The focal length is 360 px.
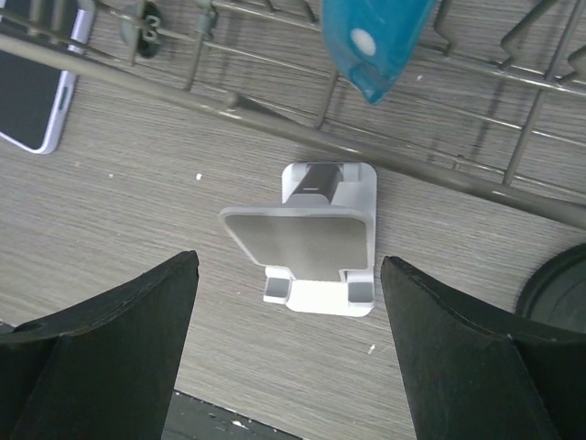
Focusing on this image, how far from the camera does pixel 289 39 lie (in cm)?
24.7

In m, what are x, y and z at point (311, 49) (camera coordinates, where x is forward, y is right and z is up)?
(0.245, 0.012, 0.117)

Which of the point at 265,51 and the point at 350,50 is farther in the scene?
the point at 265,51

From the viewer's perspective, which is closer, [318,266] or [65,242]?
[318,266]

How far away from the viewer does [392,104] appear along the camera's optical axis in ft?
0.781

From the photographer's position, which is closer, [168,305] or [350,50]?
[350,50]

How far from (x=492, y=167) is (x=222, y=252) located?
0.661ft

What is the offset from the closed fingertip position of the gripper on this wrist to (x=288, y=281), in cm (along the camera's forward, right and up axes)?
(7.2, -0.1, -2.0)

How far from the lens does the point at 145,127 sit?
28.2 cm

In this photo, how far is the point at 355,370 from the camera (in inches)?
10.74

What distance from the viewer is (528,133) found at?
0.222 m

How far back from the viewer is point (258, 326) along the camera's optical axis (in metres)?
0.286

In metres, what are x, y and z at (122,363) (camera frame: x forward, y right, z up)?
(0.086, -0.042, -0.035)

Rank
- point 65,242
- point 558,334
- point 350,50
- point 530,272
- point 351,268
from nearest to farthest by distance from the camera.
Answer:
point 558,334 → point 350,50 → point 351,268 → point 530,272 → point 65,242

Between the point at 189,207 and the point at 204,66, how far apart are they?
0.351ft

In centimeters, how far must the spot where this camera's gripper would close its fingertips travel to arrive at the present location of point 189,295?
4.1

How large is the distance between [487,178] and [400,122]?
6.7 centimetres

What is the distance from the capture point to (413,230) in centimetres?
24.8

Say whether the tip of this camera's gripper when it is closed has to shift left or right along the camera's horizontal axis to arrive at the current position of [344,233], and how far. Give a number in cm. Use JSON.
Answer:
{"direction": "right", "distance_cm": 2.3}

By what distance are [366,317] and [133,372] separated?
0.200m

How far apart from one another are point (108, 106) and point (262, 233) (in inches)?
8.32

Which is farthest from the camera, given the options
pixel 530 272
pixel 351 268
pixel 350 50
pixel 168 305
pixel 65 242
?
pixel 65 242

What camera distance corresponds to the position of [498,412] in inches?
2.66

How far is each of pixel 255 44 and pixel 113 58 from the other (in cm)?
11.5

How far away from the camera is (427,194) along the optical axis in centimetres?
24.2

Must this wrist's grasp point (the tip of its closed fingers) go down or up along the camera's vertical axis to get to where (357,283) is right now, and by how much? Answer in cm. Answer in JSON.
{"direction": "down", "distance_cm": 2.0}

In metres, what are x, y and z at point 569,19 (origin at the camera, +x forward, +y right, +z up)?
(0.208, 0.160, 0.117)
